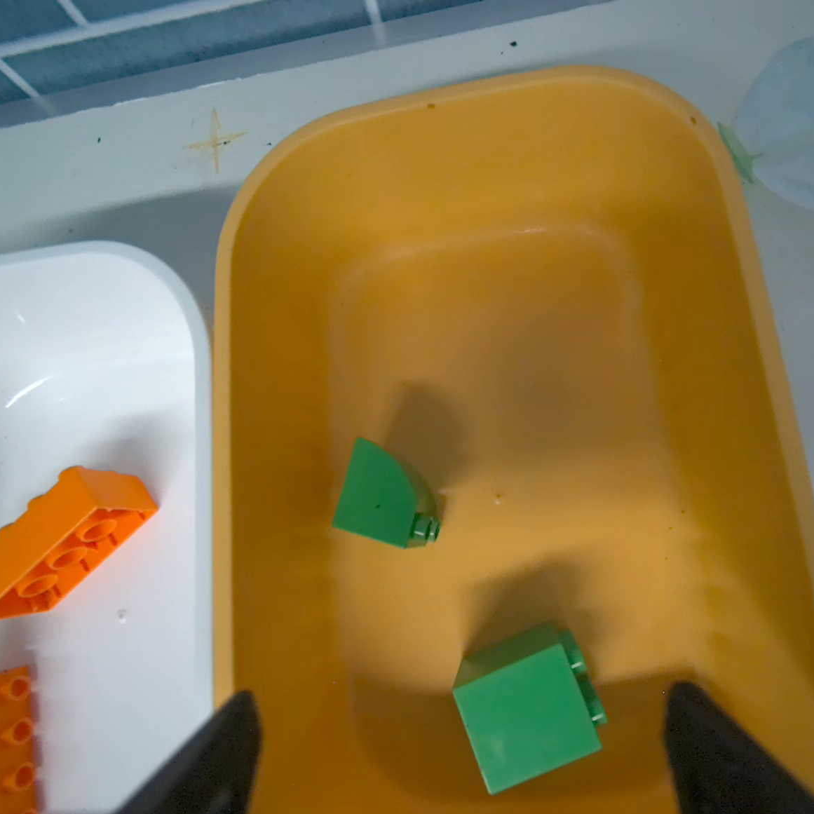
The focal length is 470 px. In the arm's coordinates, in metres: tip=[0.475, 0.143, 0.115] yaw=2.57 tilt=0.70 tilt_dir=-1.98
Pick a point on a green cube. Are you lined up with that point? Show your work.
Green cube: pixel (528, 707)
Spot straight below the gripper: (483, 631)
Gap right in the picture ≈ 0.015 m
Gap up in the picture ≈ -0.016 m
Picture right, in the arm's axes = (cos(yaw), sin(yaw)) = (cos(2.57), sin(2.57)) = (-0.841, 0.541)
Picture up, in the arm's axes = (-sin(yaw), cos(yaw)) = (-0.541, -0.841)
Move = gap right × picture right + gap up × picture up = 0.015 × (-0.841, 0.541) + (-0.016) × (-0.541, -0.841) = (-0.004, 0.022) m
Goal = tip + move = (0.475, 0.143) + (-0.004, 0.022) = (0.471, 0.165) m
Distance to move = √((-0.004)² + 0.022²) = 0.022 m
Lined up (within 0.02 m)? 0.022 ≥ 0.02, so no
